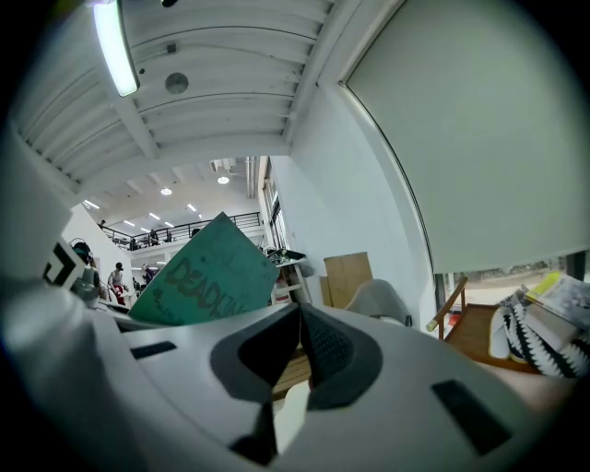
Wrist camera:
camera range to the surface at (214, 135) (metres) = 1.47
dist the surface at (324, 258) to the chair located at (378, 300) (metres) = 0.73
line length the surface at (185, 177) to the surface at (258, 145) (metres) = 5.99
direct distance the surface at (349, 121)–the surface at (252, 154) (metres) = 1.45
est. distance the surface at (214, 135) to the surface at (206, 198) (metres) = 5.28
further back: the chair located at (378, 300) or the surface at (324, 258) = surface at (324, 258)
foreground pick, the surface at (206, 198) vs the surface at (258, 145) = surface at (258, 145)
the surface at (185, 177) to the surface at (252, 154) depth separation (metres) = 3.31
